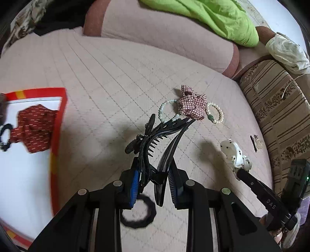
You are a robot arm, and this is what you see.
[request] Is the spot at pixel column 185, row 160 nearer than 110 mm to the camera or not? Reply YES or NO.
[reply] NO
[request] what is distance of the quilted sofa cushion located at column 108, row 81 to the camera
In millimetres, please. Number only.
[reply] 226
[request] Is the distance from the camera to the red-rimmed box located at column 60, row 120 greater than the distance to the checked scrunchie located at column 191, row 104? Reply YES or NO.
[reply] NO
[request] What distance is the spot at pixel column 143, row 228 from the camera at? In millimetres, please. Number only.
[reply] 129
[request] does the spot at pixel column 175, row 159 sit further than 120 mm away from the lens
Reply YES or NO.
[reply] YES
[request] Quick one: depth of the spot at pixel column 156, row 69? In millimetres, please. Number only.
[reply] 299
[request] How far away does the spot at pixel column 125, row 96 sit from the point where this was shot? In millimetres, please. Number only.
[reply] 225
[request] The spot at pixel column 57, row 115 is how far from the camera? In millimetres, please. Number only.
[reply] 131
